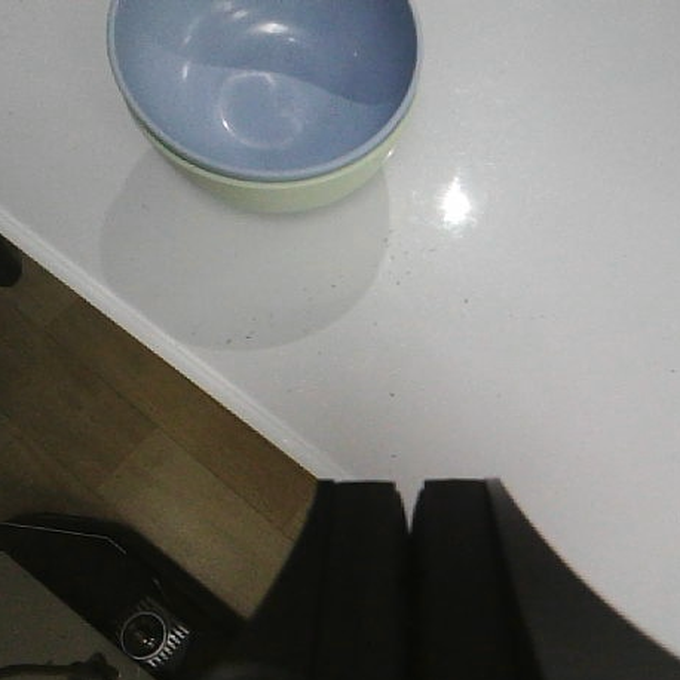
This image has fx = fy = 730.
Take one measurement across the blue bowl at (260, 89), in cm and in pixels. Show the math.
Actual size ≈ 12.2 cm
Edge pixels: (121, 90), (413, 90)
Apparent size = 413 - 121 = 292 px
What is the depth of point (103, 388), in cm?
120.8
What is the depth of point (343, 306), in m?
0.354
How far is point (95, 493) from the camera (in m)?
1.151
